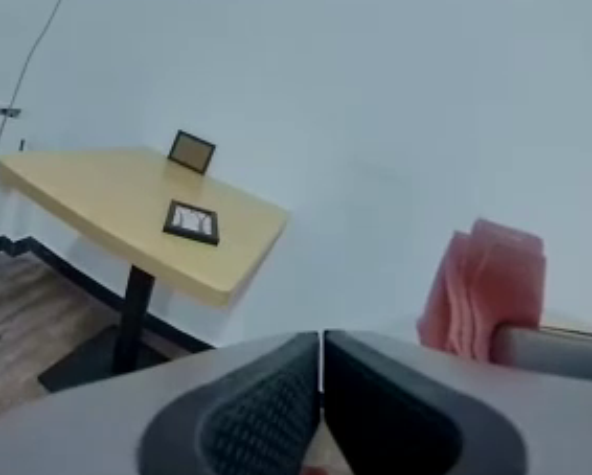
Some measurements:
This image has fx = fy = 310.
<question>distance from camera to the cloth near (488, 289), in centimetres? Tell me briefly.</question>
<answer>That's 13.4cm.</answer>
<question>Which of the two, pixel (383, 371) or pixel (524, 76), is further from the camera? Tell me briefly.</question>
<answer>pixel (524, 76)</answer>
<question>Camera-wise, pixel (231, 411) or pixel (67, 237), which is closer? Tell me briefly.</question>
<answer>Should be pixel (231, 411).</answer>
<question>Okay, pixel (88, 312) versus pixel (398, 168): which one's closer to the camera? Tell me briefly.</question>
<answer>Pixel (398, 168) is the nearer one.</answer>
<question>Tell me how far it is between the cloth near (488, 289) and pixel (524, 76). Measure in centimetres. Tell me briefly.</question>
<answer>The distance is about 112.2cm.</answer>
